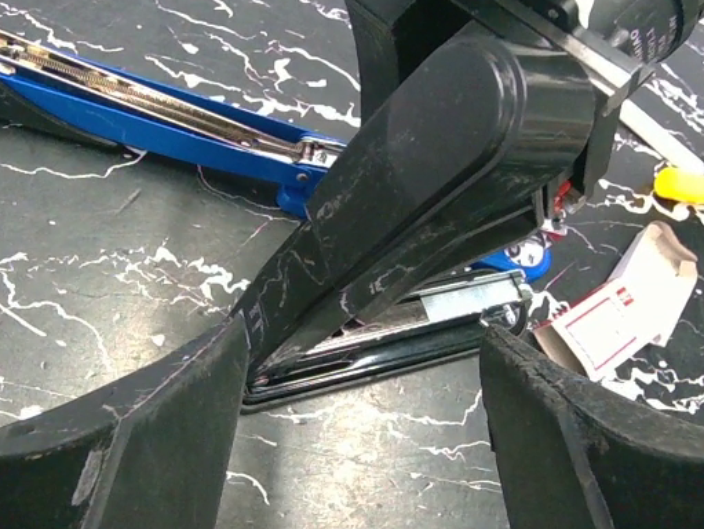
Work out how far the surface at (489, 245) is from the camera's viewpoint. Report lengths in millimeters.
Approximately 191 mm.
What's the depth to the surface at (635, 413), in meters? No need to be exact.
Estimated at 0.08 m.
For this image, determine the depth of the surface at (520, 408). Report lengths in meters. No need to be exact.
Around 0.11 m.
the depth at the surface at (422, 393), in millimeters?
The depth is 243 mm.
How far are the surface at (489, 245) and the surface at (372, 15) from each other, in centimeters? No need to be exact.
That's roughly 9 cm.
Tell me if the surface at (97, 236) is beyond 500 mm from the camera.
No
